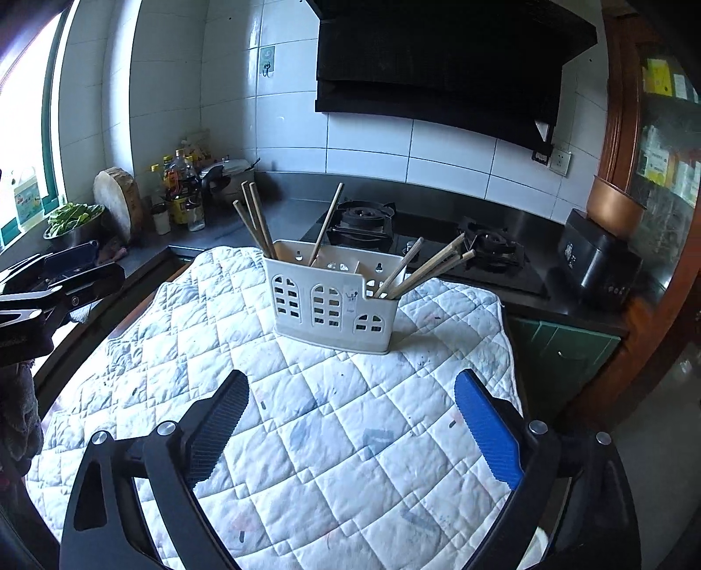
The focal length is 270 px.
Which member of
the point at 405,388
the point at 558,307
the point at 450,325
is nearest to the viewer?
the point at 405,388

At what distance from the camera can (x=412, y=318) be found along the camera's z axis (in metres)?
0.486

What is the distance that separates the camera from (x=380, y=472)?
10.44 inches

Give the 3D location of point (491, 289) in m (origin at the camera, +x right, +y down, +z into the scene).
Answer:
(0.364, -0.023, 0.625)

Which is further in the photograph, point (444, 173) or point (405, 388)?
point (444, 173)

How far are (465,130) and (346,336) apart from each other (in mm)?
899

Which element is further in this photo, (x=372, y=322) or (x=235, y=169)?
(x=235, y=169)

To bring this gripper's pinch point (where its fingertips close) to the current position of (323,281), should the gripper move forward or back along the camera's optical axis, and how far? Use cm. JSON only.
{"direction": "forward", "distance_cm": 21.7}

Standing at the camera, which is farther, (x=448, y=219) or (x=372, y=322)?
(x=448, y=219)

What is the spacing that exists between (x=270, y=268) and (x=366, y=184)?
0.779 m

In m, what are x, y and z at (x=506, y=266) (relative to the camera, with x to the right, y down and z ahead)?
(0.483, -0.099, 0.728)

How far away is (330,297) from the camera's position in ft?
1.182

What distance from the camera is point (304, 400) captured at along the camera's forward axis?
338 mm

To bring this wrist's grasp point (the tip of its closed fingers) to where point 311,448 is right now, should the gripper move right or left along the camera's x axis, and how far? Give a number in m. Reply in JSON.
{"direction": "left", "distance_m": 0.046}

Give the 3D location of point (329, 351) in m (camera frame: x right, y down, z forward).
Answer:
(-0.030, 0.082, 0.413)

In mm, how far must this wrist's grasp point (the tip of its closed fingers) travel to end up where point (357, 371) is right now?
266

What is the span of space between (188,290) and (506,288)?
0.771 metres

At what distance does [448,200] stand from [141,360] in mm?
1073

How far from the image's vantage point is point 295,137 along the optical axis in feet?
3.129

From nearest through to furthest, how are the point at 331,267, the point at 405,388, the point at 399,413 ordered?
the point at 399,413 → the point at 405,388 → the point at 331,267

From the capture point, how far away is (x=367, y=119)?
86.0 centimetres

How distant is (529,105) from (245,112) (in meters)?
1.132

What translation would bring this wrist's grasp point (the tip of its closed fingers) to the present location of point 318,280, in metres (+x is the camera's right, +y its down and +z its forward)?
(-0.040, -0.060, 0.217)

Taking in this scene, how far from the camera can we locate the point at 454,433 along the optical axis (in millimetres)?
303

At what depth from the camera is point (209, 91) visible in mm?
853

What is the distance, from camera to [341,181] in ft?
3.308

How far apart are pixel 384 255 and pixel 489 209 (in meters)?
0.806
